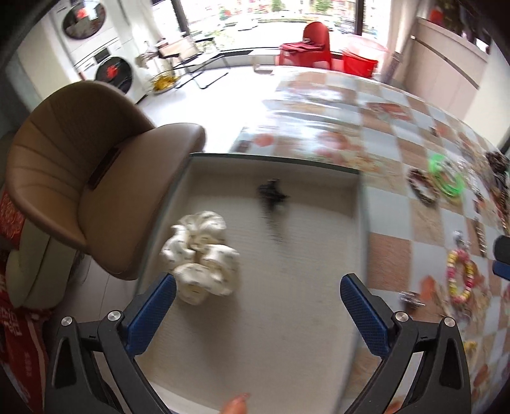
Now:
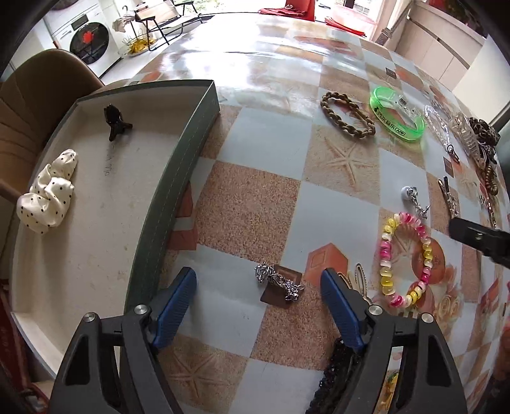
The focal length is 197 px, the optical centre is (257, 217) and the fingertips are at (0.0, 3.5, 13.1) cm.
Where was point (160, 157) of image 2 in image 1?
[329, 230]
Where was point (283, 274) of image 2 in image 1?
[411, 296]
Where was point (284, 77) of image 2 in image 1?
[379, 154]
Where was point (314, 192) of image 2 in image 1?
[418, 246]
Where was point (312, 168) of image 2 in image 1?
[415, 231]
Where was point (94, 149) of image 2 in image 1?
[236, 213]
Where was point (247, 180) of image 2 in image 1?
[386, 244]
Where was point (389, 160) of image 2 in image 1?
[446, 215]
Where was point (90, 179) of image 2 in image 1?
[252, 245]
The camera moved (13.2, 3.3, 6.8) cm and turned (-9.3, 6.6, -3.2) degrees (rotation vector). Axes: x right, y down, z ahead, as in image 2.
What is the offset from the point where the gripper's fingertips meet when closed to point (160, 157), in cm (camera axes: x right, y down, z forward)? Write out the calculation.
Same point in image 1: (329, 230)
Lens distortion: too large to triangulate
Depth ≈ 14.2 cm
Right of the camera ≈ -8.0 cm
Down from the camera ≈ -5.0 cm
From the fingertips = (right, down, depth) - fingertips = (-8.0, -5.0, 14.2) - (0.0, 3.5, 13.1) = (-8.0, -8.5, 1.1) cm
If I closed now, would that point be between the fingertips? no
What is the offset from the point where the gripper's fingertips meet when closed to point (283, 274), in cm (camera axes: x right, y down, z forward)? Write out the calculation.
Same point in image 1: (411, 296)
Lens distortion: too large to triangulate
Depth ≈ 12.1 cm
Right of the camera = (x - centre x) * depth / focal length = (283 - 257) * 12.1 / 197 = 1.6 cm
Down from the camera = (y - centre y) * depth / focal length = (274 - 217) * 12.1 / 197 = 3.5 cm
From the fingertips = (right, down, depth) - fingertips = (1.6, 3.5, 12.1) - (0.0, 3.5, 13.1) = (1.6, 0.0, -1.0) cm
If I closed now, would that point be between the fingertips? yes
